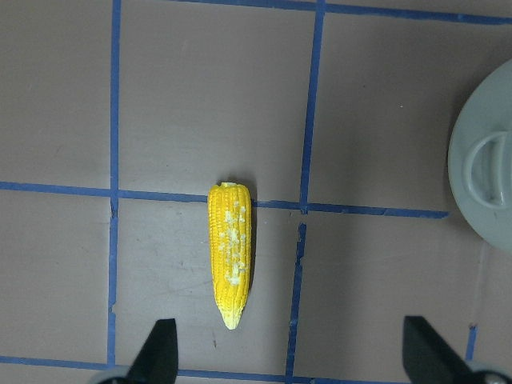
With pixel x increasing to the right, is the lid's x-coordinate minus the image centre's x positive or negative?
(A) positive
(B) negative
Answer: A
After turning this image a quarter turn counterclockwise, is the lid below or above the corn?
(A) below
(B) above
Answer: B
